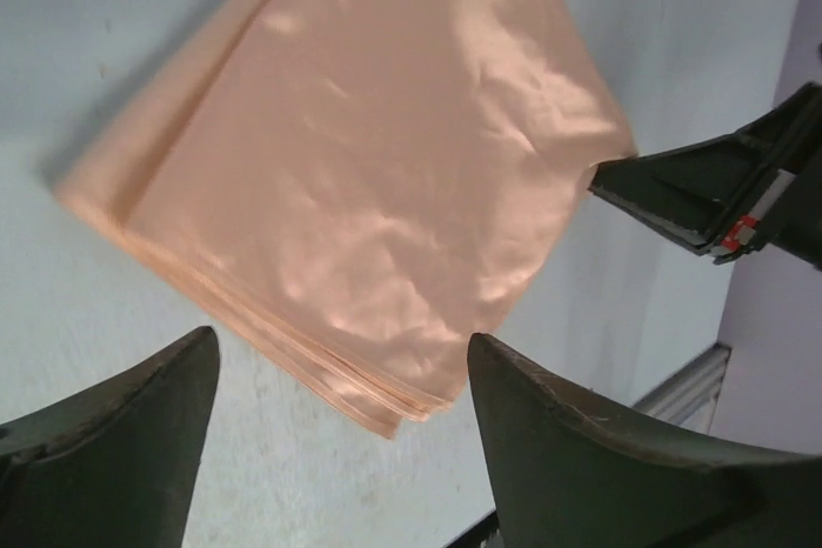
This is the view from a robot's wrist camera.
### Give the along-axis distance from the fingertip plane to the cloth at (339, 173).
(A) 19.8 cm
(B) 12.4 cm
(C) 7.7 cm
(B)

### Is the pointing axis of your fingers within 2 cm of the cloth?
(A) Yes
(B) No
(B)

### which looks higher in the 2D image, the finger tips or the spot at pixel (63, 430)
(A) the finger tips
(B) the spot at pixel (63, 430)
(A)

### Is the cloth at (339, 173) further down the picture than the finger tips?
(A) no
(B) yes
(A)

